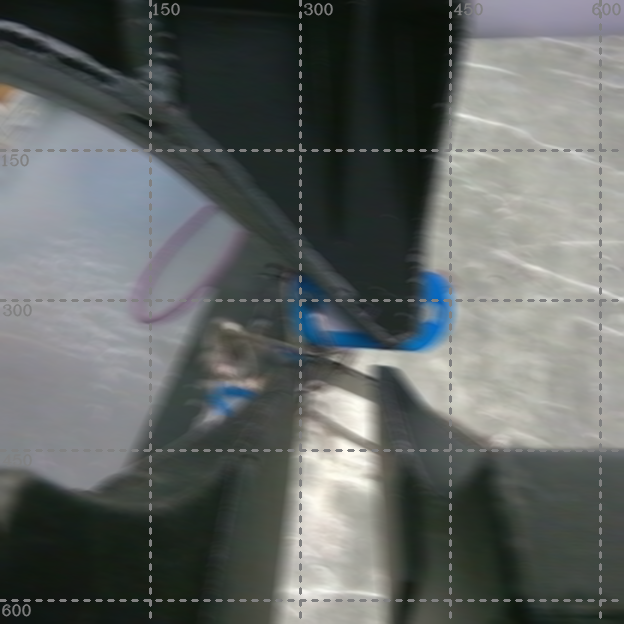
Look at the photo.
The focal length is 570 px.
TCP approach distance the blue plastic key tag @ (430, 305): 1.8 cm.
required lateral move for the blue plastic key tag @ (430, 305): Right.
